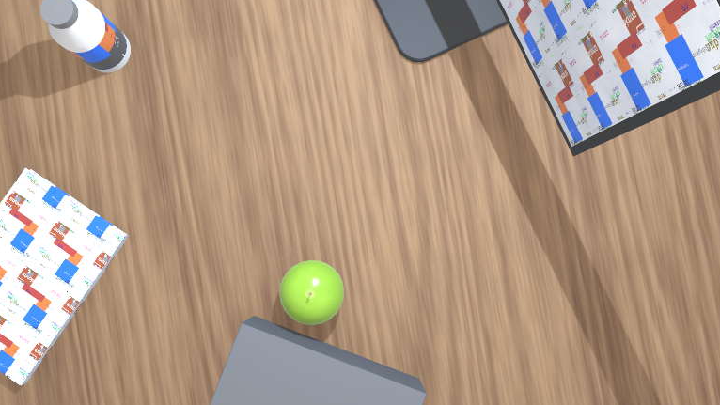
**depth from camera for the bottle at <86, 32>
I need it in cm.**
about 74.5 cm

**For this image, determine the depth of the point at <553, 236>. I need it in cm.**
about 84.5 cm

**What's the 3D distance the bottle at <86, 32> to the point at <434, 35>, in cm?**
about 35.8 cm

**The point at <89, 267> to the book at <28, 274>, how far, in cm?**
about 6.4 cm

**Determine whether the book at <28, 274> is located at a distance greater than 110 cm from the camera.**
no

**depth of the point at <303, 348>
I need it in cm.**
about 74.4 cm

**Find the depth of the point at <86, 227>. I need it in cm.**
about 83.1 cm

